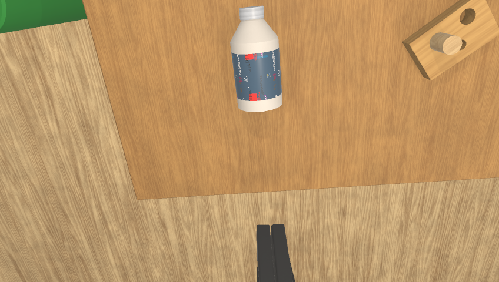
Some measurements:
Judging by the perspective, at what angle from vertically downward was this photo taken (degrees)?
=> about 25°
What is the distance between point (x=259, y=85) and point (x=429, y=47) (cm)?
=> about 23 centimetres
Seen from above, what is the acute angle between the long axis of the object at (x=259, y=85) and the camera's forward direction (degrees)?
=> about 7°
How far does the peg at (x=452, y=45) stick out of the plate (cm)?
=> about 3 centimetres
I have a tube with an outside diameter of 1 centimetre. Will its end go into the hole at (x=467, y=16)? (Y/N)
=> Y
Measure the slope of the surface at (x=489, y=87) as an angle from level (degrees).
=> about 0°
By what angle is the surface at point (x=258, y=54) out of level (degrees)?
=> about 7°
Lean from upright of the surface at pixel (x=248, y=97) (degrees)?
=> about 63°
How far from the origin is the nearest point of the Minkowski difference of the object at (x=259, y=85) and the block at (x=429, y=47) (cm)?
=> about 17 centimetres
